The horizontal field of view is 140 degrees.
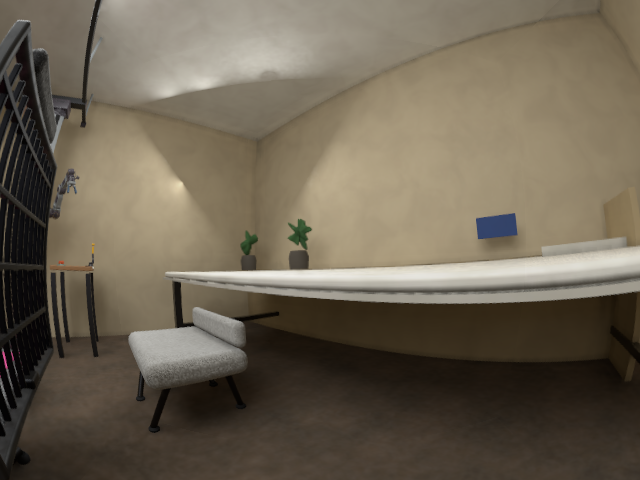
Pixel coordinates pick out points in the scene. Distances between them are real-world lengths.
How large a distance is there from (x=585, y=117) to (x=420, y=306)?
6.791ft

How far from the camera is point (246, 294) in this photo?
141.89 inches

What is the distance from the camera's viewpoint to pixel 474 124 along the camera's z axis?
1.766 meters

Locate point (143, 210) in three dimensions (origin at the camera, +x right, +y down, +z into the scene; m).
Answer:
(-2.110, -0.353, 2.629)

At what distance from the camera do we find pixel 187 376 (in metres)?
0.871

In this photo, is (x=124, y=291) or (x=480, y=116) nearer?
(x=480, y=116)

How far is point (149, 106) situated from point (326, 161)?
241.6 cm

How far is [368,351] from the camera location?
83.68 inches

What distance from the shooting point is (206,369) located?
93.8 cm

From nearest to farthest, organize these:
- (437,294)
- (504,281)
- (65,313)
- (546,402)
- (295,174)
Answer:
(504,281) → (437,294) → (546,402) → (65,313) → (295,174)

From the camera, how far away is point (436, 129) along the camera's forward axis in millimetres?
2008

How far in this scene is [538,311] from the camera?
128.5 centimetres

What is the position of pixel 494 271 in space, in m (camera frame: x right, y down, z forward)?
(0.386, 0.070, 0.488)

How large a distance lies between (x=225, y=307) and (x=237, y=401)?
2343 mm

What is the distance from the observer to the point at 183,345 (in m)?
1.094

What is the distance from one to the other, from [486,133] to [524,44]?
1.040 metres

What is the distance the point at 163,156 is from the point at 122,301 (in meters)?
1.858

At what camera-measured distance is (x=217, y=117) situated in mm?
3122

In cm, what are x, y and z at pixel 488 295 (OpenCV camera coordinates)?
(36.0, 11.8, 47.1)

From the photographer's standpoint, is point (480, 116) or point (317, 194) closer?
point (480, 116)

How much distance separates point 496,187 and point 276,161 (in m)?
2.819

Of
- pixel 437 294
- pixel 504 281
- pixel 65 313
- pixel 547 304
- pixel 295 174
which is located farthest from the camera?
pixel 295 174

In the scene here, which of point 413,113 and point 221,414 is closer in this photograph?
point 221,414
